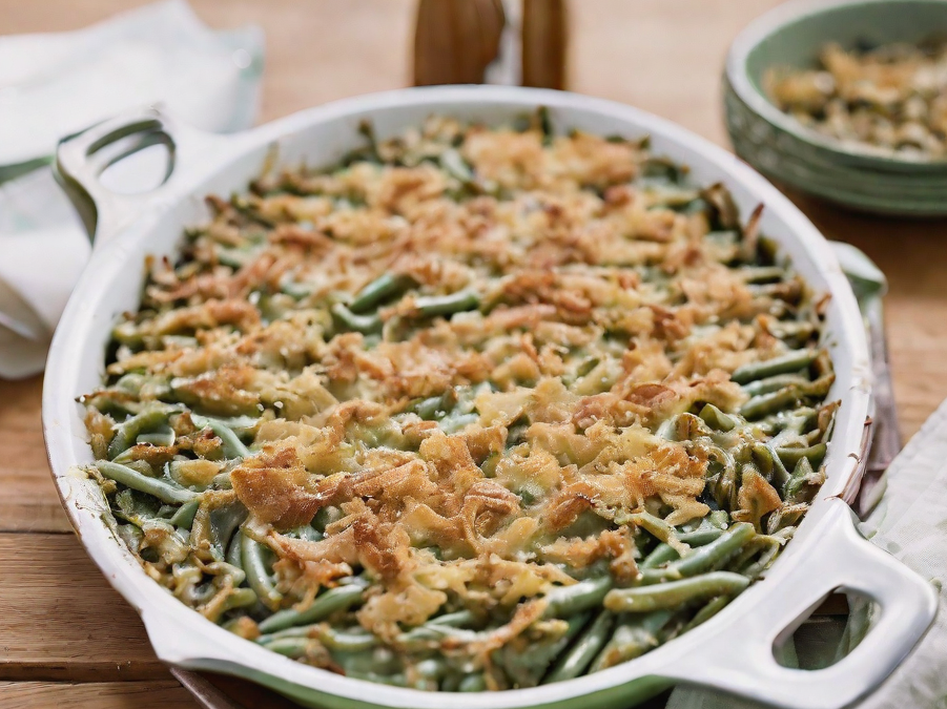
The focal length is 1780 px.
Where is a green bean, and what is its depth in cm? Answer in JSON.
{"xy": [676, 592], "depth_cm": 64.9}
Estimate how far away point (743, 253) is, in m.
0.826
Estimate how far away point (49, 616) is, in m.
0.714
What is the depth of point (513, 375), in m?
0.752
